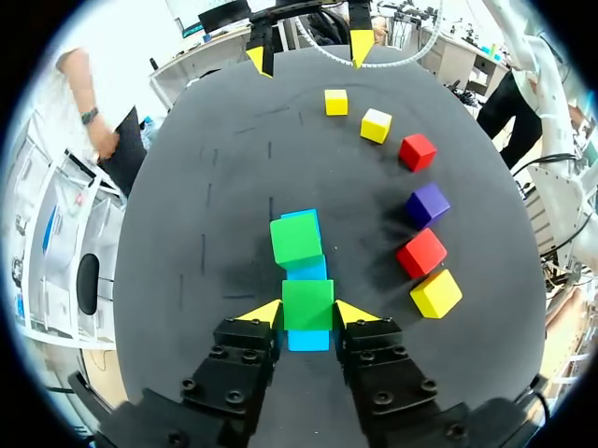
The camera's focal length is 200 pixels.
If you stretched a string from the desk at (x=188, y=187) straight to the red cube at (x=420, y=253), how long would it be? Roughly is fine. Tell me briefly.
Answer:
Straight line: 289 mm.
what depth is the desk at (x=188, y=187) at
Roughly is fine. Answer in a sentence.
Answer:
I'd say 237 mm.
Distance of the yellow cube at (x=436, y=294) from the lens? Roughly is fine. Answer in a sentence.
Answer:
Its depth is about 125 mm.
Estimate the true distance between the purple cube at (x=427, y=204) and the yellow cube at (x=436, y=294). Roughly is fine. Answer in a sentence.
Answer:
It's about 79 mm.
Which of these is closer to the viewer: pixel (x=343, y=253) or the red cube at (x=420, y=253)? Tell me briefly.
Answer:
The red cube at (x=420, y=253), it seems.
